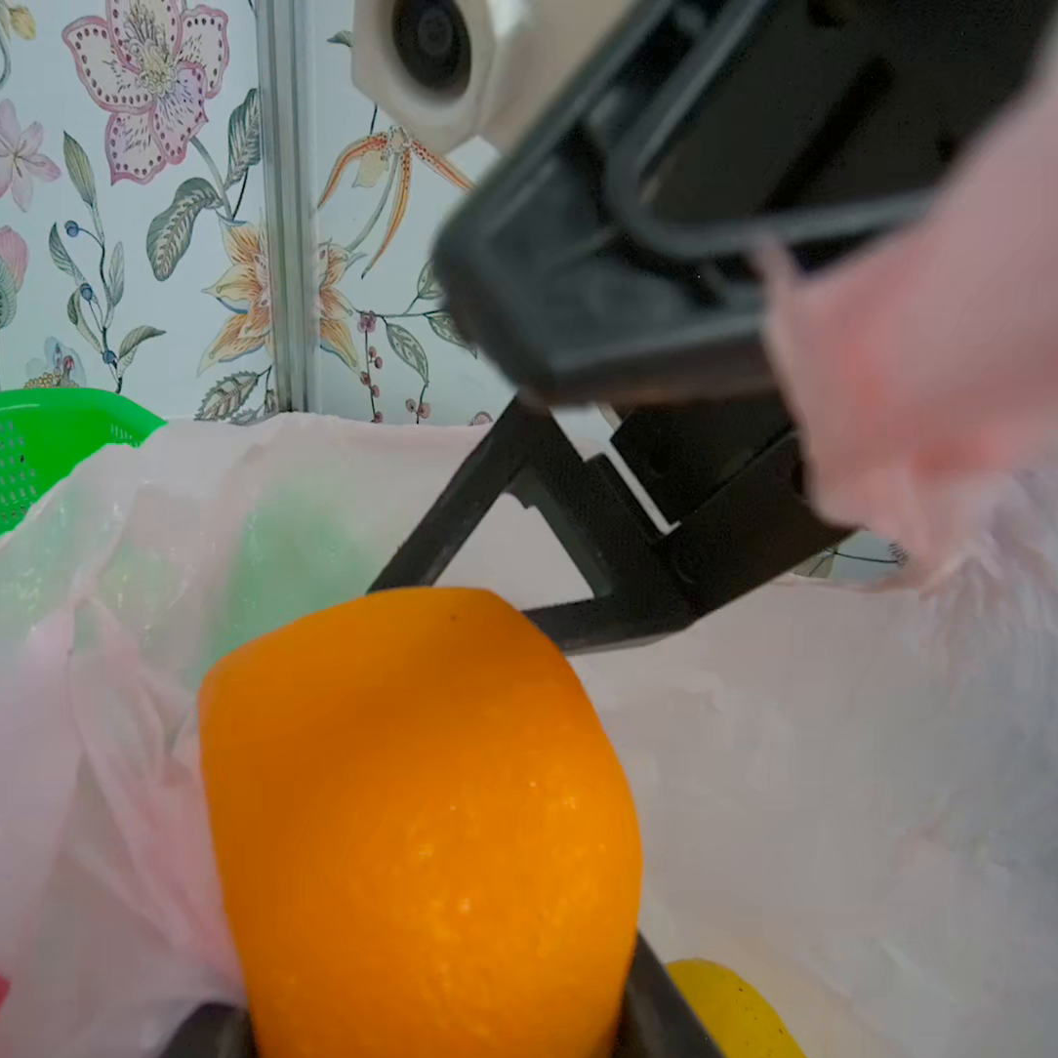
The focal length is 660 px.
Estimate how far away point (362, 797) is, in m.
0.071
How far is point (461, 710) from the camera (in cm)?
7.7
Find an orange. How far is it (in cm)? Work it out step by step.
Position in the image: (424, 863)
Endpoints: (231, 930), (639, 833)
Span in the image = sqrt((639 - 231)**2 + (930 - 833)**2) = 419 px
Real span ~ 4.7 cm
Distance = focal length * real span / span in the image = 660 * 4.7 / 419 = 7.4 cm
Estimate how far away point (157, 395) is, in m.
0.681
